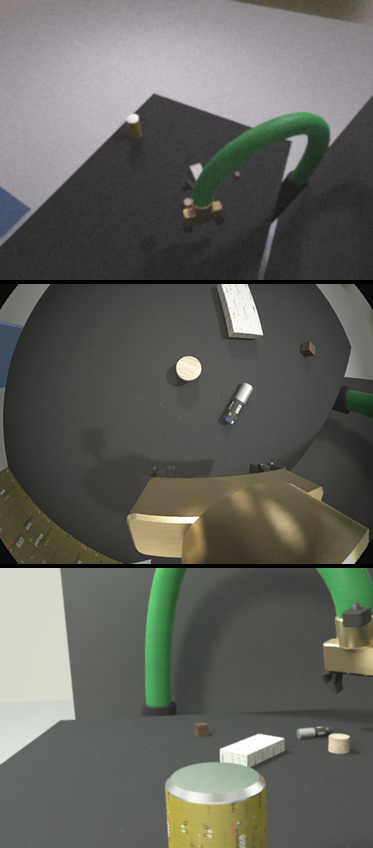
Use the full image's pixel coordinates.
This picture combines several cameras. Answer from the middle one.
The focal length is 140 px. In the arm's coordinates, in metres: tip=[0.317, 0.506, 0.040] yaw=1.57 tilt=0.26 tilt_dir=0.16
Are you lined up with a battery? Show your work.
Battery: pixel (238, 402)
Where the gripper would land: (204, 448)
Offset right in the image ≈ 0.045 m
Offset up in the image ≈ 0.078 m
Image right, in the arm's axes = (cos(yaw), sin(yaw)) = (cos(1.57), sin(1.57)) = (0.001, 1.000)
Image up, in the arm's axes = (-sin(yaw), cos(yaw)) = (-1.000, 0.001)
Move = offset right × image right + offset up × image up = 0.045 × (0.001, 1.000) + 0.078 × (-1.000, 0.001) = (-0.078, 0.045) m
Target = tip + move = (0.317, 0.506) + (-0.078, 0.045) = (0.239, 0.551) m
Distance to move = √((-0.078)² + 0.045²) = 0.090 m
Lined up (within 0.02 m)? 0.090 ≥ 0.02, so no
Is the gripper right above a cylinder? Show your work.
Cylinder: pixel (188, 369)
Where the gripper would land: (204, 448)
Offset right in the image ≈ -0.029 m
Offset up in the image ≈ 0.123 m
Image right, in the arm's axes = (cos(yaw), sin(yaw)) = (cos(1.57), sin(1.57)) = (0.001, 1.000)
Image up, in the arm's axes = (-sin(yaw), cos(yaw)) = (-1.000, 0.001)
Move = offset right × image right + offset up × image up = -0.029 × (0.001, 1.000) + 0.123 × (-1.000, 0.001) = (-0.123, -0.029) m
Target = tip + move = (0.317, 0.506) + (-0.123, -0.029) = (0.194, 0.477) m
Distance to move = √((-0.123)² + (-0.029)²) = 0.126 m
Lined up (within 0.02 m)? 0.126 ≥ 0.02, so no
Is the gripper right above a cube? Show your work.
Cube: pixel (308, 349)
Where the gripper would land: (204, 448)
Offset right in the image ≈ 0.210 m
Offset up in the image ≈ 0.200 m
Image right, in the arm's axes = (cos(yaw), sin(yaw)) = (cos(1.57), sin(1.57)) = (0.001, 1.000)
Image up, in the arm's axes = (-sin(yaw), cos(yaw)) = (-1.000, 0.001)
Move = offset right × image right + offset up × image up = 0.210 × (0.001, 1.000) + 0.200 × (-1.000, 0.001) = (-0.200, 0.210) m
Target = tip + move = (0.317, 0.506) + (-0.200, 0.210) = (0.117, 0.716) m
Distance to move = √((-0.200)² + 0.210²) = 0.290 m
Lined up (within 0.02 m)? 0.290 ≥ 0.02, so no
